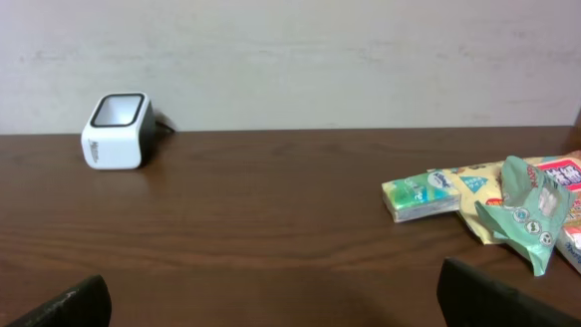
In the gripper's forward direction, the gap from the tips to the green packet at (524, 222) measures 0.200m.
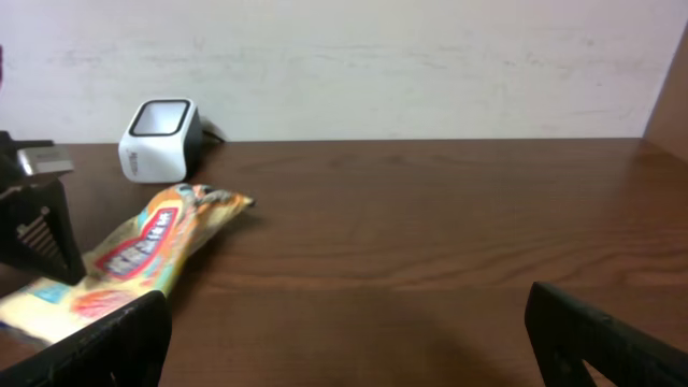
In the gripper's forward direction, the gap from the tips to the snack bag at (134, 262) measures 0.174m.
